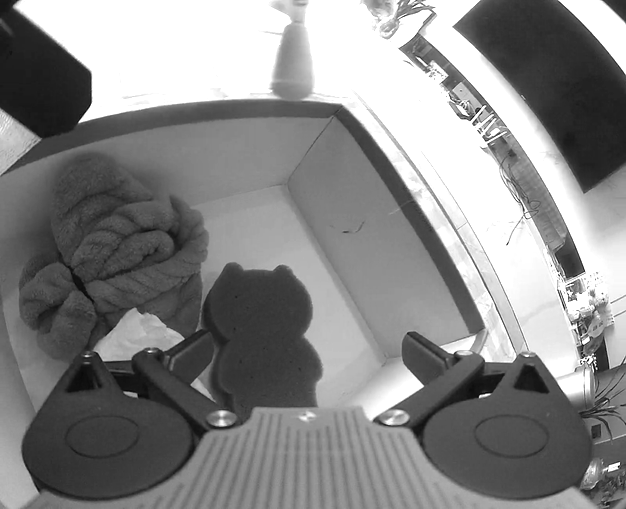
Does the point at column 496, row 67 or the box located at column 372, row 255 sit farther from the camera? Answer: Comparing how far the point at column 496, row 67 and the box located at column 372, row 255 are from the camera, the farther is the point at column 496, row 67.
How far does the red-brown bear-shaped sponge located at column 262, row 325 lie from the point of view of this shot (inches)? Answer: The red-brown bear-shaped sponge located at column 262, row 325 has a depth from the camera of 7.7 inches.
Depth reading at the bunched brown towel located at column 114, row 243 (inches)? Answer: Measured from the camera, the bunched brown towel located at column 114, row 243 is 5.5 inches away.
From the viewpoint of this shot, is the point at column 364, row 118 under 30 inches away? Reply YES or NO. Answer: YES.
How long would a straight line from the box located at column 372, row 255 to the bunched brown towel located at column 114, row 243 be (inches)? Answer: Between the box located at column 372, row 255 and the bunched brown towel located at column 114, row 243, the distance is 7.7 inches.
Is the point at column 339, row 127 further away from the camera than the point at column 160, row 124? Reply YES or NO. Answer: YES.
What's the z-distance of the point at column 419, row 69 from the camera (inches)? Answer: The estimated depth of the point at column 419, row 69 from the camera is 56.7 inches.
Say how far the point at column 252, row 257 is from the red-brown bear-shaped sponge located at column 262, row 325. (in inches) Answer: From the point at column 252, row 257 to the red-brown bear-shaped sponge located at column 262, row 325 it is 2.9 inches.
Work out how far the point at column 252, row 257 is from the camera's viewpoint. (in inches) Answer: The point at column 252, row 257 sits 9.9 inches from the camera.
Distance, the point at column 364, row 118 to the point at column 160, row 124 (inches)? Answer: The distance of the point at column 364, row 118 from the point at column 160, row 124 is about 16.7 inches.
